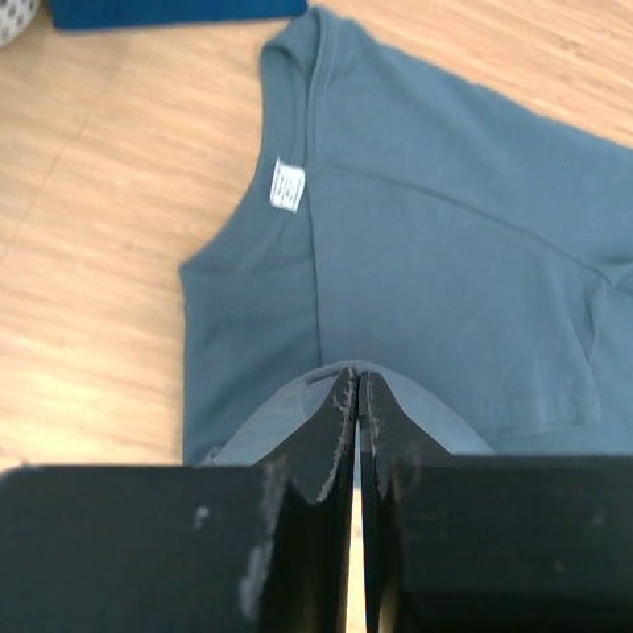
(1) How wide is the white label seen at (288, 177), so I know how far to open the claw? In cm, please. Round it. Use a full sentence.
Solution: The white label seen at (288, 177) is approximately 2 centimetres in width.
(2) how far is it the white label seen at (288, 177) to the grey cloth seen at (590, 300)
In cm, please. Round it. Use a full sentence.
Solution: The 3D distance between the white label seen at (288, 177) and the grey cloth seen at (590, 300) comes to 23 centimetres.
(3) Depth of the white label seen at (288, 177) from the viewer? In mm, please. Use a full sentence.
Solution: In this image, the depth of the white label seen at (288, 177) is roughly 339 millimetres.
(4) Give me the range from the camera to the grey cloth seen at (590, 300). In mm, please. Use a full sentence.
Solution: From the viewpoint of this photo, the grey cloth seen at (590, 300) is 378 millimetres away.
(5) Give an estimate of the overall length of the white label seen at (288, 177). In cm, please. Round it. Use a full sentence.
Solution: The estimated length of the white label seen at (288, 177) is 3 centimetres.
